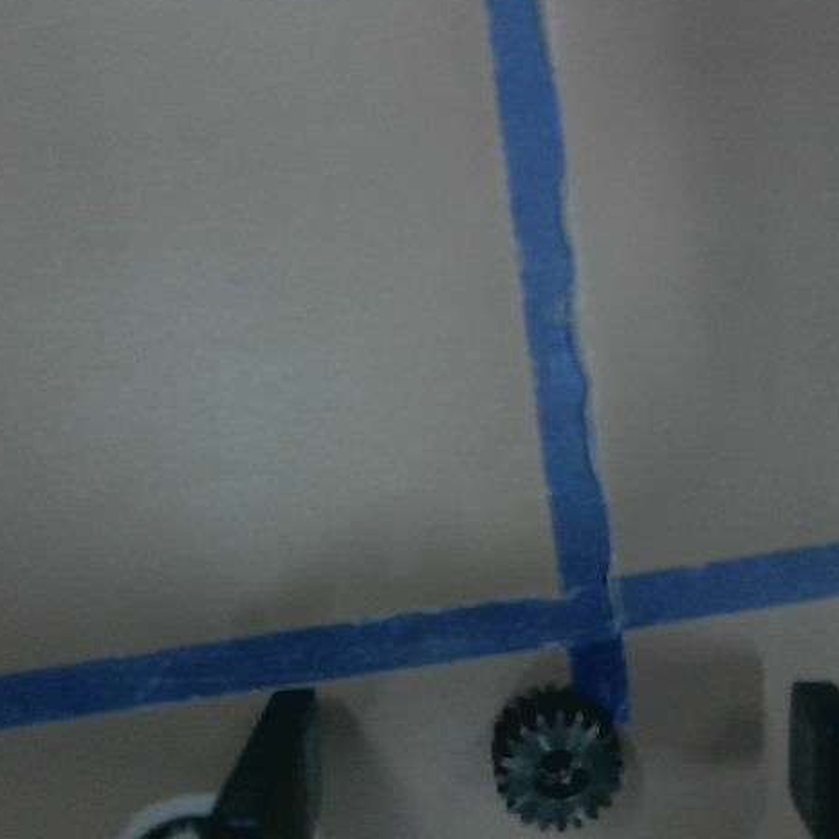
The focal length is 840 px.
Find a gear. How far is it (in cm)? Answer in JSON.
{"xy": [558, 762], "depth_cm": 14.5}
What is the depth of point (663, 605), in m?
0.148
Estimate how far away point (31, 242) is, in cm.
13.7
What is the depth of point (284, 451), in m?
0.142
